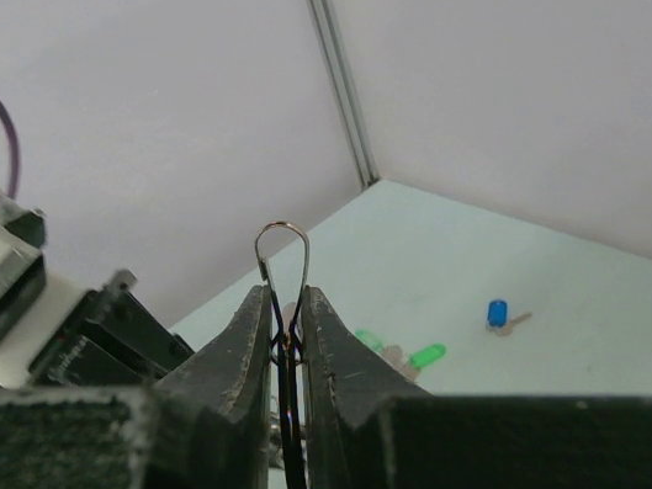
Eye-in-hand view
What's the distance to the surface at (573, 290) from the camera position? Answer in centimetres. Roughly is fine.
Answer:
approx. 69 cm
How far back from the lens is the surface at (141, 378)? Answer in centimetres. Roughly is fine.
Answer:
approx. 25 cm
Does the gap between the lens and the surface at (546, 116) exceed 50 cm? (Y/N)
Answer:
Y
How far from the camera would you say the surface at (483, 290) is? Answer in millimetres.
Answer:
approx. 730 mm
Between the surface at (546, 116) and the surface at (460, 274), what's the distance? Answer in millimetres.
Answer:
approx. 238 mm
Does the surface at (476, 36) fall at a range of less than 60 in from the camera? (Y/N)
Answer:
Y
